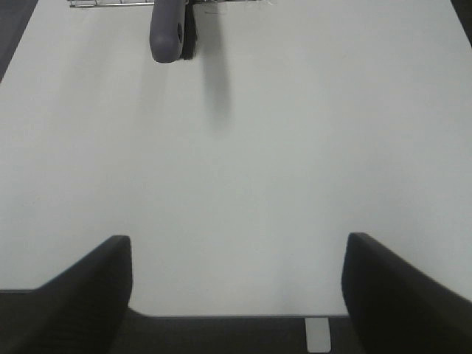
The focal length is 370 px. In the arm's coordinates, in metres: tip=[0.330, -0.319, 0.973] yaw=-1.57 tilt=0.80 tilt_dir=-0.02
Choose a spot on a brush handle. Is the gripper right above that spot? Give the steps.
Brush handle: at (167, 21)
Spot straight below the gripper: (224, 310)
Gap right in the image ~ -0.054 m
Gap up in the image ~ 0.234 m
Image right, in the arm's axes = (cos(yaw), sin(yaw)) = (cos(-1.57), sin(-1.57)) = (0.001, -1.000)
Image up, in the arm's axes = (-sin(yaw), cos(yaw)) = (1.000, 0.001)
Move = gap right * image right + gap up * image up = -0.054 * (0.001, -1.000) + 0.234 * (1.000, 0.001) = (0.234, 0.054) m
Goal = tip + move = (0.330, -0.319) + (0.234, 0.054) = (0.564, -0.265) m
Length of the move = sqrt(0.234**2 + 0.054**2) = 0.240 m
Lined up (within 0.02 m)? 0.240 >= 0.02, so no
